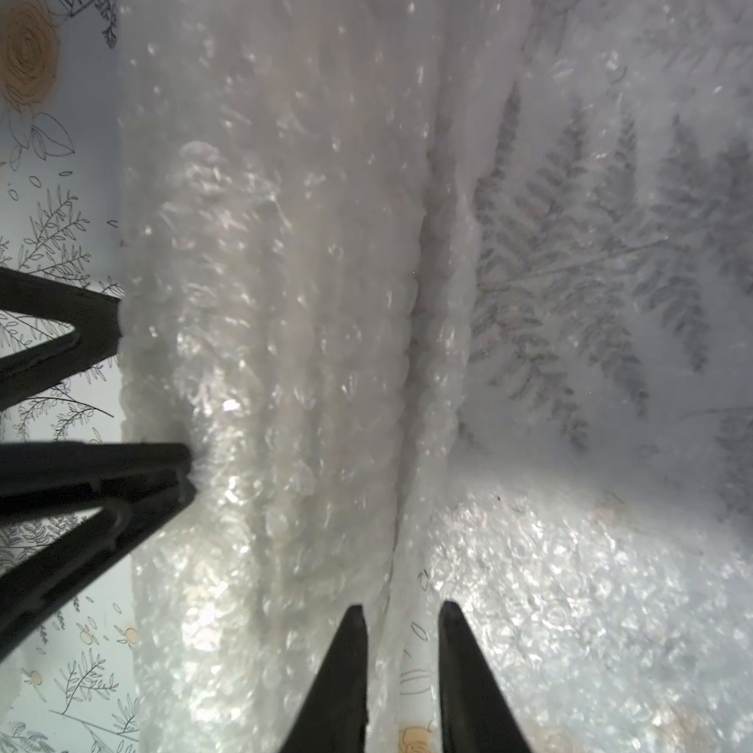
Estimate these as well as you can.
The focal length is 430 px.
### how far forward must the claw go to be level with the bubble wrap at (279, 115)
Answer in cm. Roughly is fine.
Still 3 cm.

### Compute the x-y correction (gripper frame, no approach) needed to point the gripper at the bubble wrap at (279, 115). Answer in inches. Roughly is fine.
The gripper should go 1 in to the left and 4 in up.

